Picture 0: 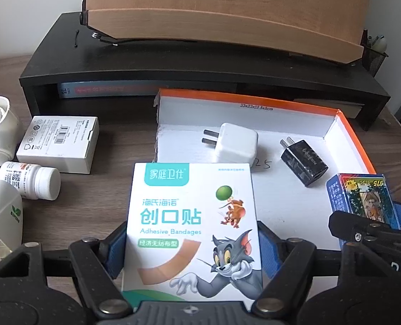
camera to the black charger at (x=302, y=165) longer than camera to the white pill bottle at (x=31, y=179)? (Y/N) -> Y
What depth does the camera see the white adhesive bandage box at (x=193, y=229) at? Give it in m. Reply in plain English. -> It's 0.127 metres away.
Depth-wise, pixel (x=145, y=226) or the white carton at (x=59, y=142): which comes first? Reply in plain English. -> Should be pixel (x=145, y=226).
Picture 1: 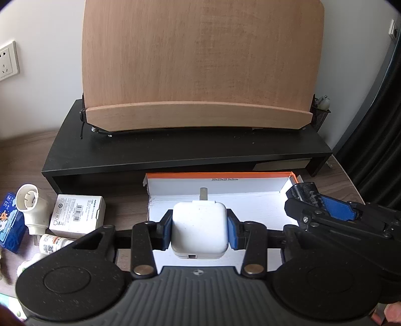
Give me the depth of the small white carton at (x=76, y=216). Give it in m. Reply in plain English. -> The depth is 0.202 metres.
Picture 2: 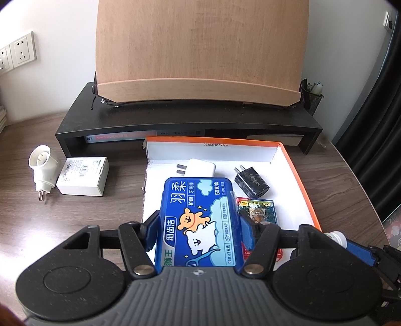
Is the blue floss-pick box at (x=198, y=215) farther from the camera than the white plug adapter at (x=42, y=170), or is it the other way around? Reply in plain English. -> It would be the white plug adapter.
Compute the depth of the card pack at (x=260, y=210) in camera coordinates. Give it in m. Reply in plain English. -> 0.241 metres from the camera.
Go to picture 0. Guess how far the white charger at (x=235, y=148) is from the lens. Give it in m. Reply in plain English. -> It's 0.253 metres away.
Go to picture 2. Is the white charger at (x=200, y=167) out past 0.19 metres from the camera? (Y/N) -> Y
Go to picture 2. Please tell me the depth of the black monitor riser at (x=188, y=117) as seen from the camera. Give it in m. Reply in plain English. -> The black monitor riser at (x=188, y=117) sits about 0.268 metres away.
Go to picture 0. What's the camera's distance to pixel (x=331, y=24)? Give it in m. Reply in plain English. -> Estimated at 0.303 metres.
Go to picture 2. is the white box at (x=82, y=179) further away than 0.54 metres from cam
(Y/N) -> N
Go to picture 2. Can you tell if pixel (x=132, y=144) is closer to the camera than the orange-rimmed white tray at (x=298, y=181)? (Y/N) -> N
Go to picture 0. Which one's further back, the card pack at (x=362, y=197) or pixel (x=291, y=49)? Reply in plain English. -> That would be pixel (x=291, y=49).
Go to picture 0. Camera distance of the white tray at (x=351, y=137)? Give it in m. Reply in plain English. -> The white tray at (x=351, y=137) sits about 0.279 metres away.
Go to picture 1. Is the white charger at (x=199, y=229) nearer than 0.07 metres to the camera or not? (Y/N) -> N
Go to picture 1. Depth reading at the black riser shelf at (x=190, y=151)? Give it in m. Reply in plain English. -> I'd say 0.238 metres.
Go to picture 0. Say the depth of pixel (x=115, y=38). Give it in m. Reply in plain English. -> 0.256 metres from the camera.
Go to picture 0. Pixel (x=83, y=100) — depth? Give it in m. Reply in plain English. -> 0.309 metres from the camera.
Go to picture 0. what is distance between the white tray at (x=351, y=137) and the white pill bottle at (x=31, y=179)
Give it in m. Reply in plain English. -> My estimate is 0.338 metres.
